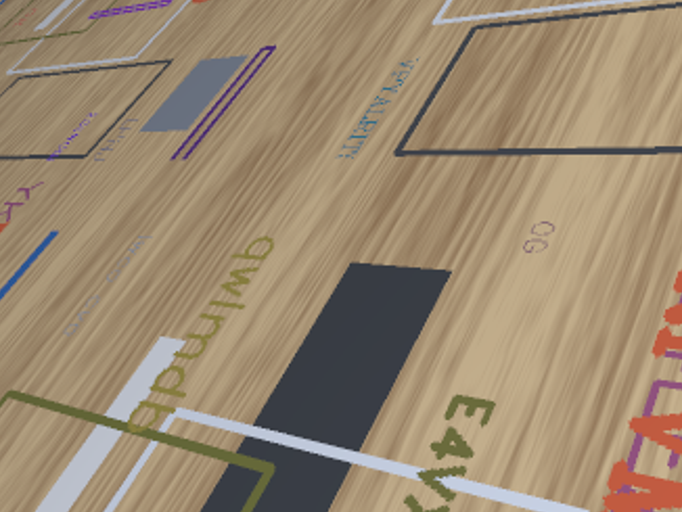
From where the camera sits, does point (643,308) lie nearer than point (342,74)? yes
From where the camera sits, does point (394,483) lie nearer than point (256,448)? yes
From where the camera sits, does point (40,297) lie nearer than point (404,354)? no
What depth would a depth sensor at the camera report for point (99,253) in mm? 284 millimetres
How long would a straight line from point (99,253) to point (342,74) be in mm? 110 millimetres
